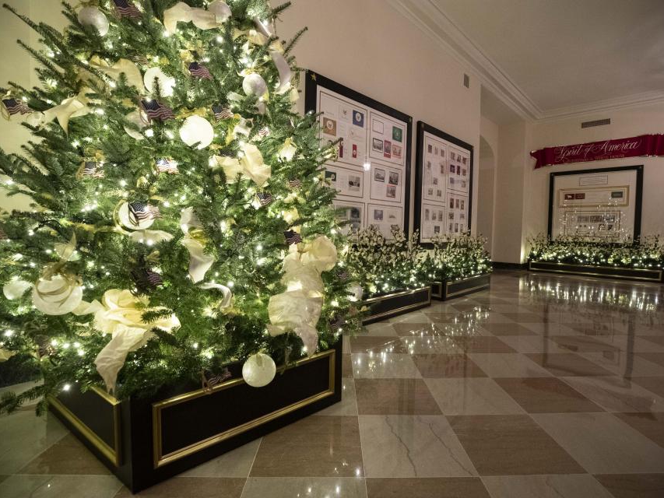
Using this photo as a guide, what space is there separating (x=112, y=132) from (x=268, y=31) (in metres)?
0.84

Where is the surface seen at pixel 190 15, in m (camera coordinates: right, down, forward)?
(-0.50, -0.83, 1.23)

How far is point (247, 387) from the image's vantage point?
1.48 metres

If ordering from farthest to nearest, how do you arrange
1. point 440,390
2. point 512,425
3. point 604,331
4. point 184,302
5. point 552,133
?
point 552,133
point 604,331
point 440,390
point 512,425
point 184,302

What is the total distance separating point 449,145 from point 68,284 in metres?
5.36

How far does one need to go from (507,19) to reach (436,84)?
1219mm

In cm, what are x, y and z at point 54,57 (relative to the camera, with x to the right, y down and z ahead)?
(-110, -76, 139)

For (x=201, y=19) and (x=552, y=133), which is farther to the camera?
(x=552, y=133)

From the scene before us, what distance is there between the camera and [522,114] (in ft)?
26.0

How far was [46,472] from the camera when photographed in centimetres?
133

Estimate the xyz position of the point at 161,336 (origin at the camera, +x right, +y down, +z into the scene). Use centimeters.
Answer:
(-55, 28, 112)

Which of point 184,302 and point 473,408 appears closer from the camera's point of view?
point 184,302

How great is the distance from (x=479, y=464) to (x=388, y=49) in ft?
14.6

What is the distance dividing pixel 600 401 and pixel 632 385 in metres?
0.43

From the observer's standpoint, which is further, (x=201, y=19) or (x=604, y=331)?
(x=604, y=331)

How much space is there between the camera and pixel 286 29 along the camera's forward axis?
10.4 feet

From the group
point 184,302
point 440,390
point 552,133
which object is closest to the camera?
point 184,302

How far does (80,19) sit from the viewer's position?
126cm

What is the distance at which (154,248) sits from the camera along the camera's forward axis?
3.76ft

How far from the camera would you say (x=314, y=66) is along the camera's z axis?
3.44 meters

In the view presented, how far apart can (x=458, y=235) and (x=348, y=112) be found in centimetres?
286

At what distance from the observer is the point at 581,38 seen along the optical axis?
5.05m

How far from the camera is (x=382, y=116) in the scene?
4.19 meters
